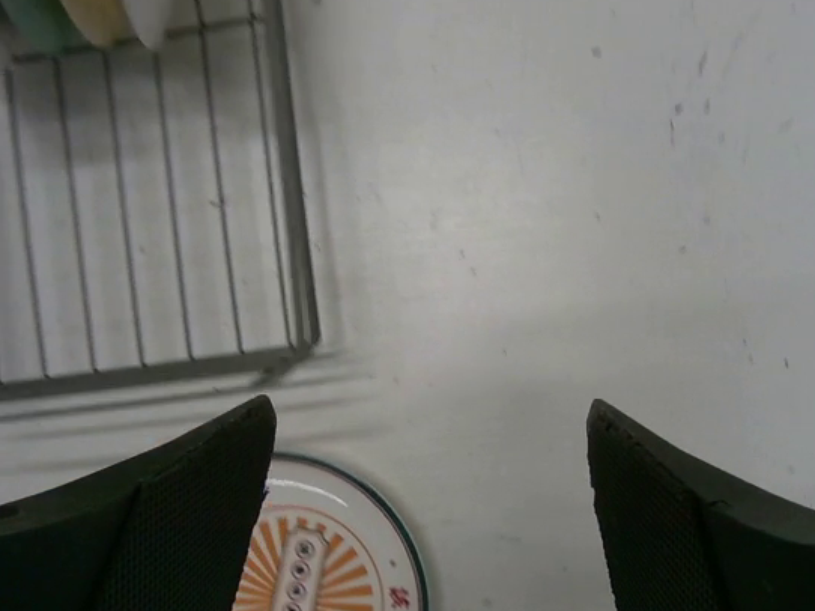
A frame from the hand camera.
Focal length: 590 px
(1) Hooking the dish rack located at x=140, y=232 and towing it rightward across the picture would take it which way, toward the centre or away from the centre?
Solution: Toward the centre.
(2) Which direction, left or right, would a camera pan that heads away from the dish rack located at x=140, y=232?
Solution: Right.
